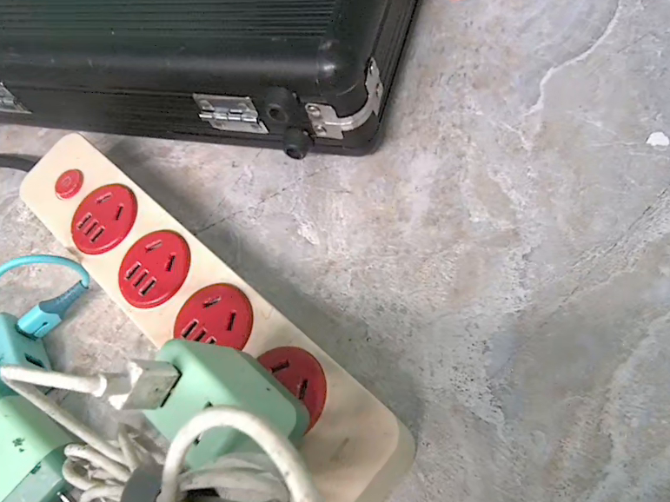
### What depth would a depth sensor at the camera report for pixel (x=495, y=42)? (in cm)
31.6 centimetres.

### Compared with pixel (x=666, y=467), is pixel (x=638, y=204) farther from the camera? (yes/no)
Yes.

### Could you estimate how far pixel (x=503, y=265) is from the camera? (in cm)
25.8 centimetres.

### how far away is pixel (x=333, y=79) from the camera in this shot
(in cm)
25.5 centimetres.

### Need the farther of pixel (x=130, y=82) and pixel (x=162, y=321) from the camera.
Pixel (x=130, y=82).

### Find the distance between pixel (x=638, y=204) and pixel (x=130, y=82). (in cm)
24.4 centimetres.

